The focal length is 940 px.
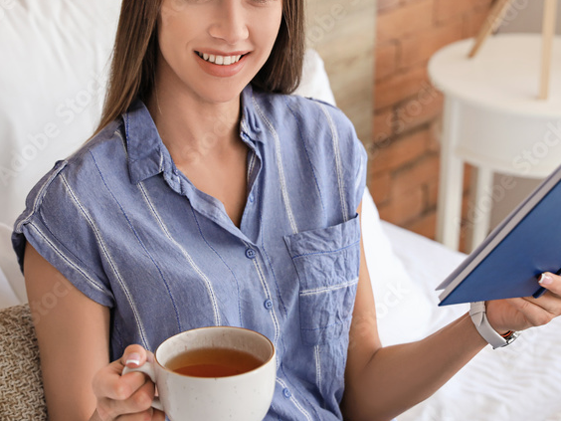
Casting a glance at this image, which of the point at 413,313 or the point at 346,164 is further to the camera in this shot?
the point at 413,313

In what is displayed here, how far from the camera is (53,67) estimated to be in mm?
1318

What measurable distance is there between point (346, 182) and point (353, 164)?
3 centimetres

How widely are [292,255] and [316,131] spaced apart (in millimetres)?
165

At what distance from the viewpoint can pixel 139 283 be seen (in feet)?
3.21

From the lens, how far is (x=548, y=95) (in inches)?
75.7

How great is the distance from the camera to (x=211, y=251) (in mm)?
1024

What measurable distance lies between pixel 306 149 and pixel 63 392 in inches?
15.6

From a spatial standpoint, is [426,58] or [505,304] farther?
[426,58]

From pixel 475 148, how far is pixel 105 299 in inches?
47.4

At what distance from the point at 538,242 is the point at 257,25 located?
14.5 inches

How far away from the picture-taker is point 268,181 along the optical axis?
3.57 ft

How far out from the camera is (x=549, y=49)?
6.22ft

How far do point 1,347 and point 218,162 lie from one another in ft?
1.02

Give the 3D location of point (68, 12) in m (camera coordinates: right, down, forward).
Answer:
(-0.31, -0.29, 1.37)

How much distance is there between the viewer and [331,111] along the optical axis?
117 centimetres

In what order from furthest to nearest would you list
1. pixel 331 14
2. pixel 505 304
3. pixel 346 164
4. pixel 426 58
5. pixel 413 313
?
pixel 426 58 > pixel 331 14 > pixel 413 313 > pixel 346 164 > pixel 505 304

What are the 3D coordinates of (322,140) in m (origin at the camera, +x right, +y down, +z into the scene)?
(0.05, -0.08, 1.14)

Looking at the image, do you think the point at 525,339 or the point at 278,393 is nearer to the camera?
the point at 278,393

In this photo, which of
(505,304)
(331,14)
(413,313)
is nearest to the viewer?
(505,304)

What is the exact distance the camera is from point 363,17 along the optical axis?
6.84ft

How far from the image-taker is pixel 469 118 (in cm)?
199

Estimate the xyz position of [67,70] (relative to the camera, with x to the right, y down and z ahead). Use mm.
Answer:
(-303, -199, 1331)
